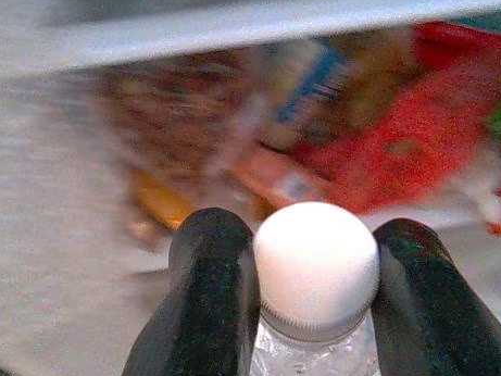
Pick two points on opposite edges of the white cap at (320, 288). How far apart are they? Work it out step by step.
Physical span ≈ 2.8 cm
Endpoints: (309, 202), (327, 341)
Apparent span = sqrt((327 - 309)^2 + (341 - 202)^2) = 140 px
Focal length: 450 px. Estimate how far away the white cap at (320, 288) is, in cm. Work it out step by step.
Distance = focal length * physical span / apparent span = 450 * 2.8 / 140 = 9.0 cm
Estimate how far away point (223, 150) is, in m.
0.356
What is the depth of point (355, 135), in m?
0.405
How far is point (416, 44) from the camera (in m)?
0.386
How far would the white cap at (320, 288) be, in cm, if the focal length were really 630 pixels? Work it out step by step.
Distance = focal length * physical span / apparent span = 630 * 2.8 / 140 = 12.6 cm
